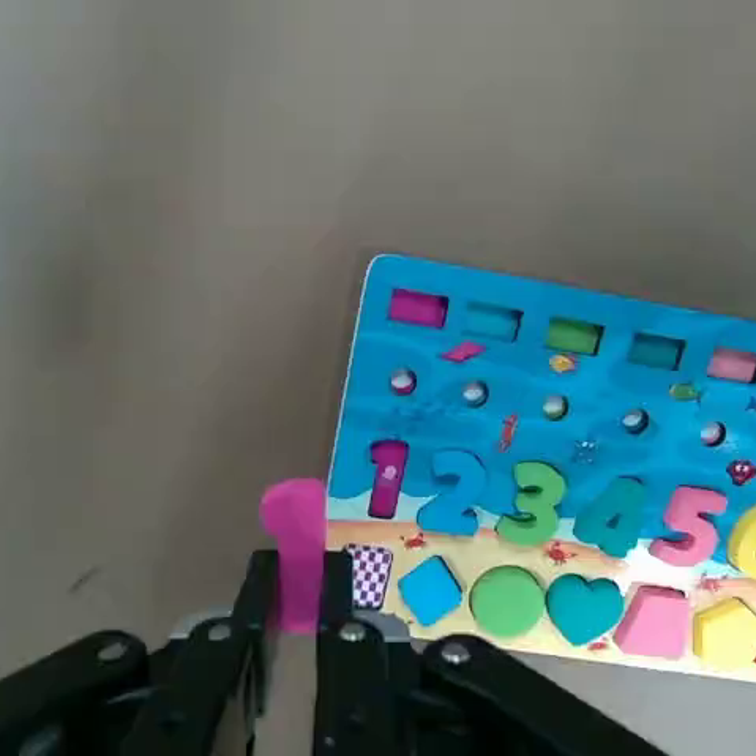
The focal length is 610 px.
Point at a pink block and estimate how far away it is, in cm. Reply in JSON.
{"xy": [652, 628], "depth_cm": 29.0}
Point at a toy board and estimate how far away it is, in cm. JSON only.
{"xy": [592, 475], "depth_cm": 27.6}
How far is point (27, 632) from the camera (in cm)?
28.9
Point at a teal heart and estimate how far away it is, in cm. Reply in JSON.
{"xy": [584, 610], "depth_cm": 28.7}
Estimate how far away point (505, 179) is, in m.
0.251
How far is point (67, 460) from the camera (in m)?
0.271
